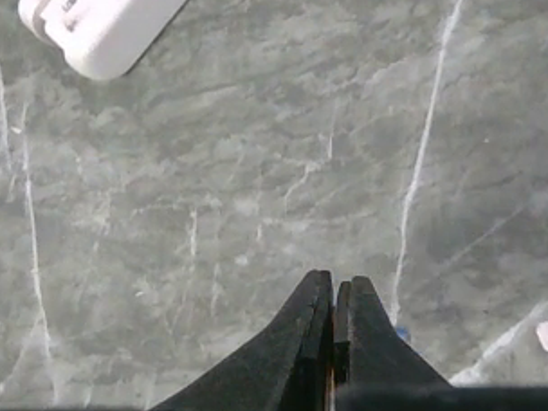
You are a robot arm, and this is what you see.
What's the distance to the spot at 379,35 from the camera position? (Unit: inches)
About 9.6in
What distance separates the spot at 100,255 from the camera? (Unit: inches)
About 10.6in
I'd like the distance from the camera to the spot at 392,98. (Unit: inches)
About 9.4in
